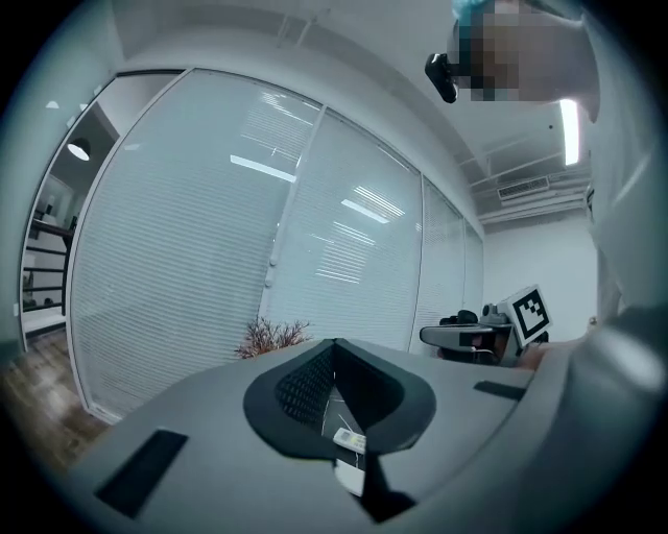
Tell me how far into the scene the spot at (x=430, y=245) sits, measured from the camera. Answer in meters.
1.280 meters
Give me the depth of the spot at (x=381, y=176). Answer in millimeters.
1055 millimeters
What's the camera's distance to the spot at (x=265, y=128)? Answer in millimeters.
685 millimeters
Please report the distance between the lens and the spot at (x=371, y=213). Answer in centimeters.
97.6 centimeters
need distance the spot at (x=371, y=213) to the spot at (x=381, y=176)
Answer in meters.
0.352 meters
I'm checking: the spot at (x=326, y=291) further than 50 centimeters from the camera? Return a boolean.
true
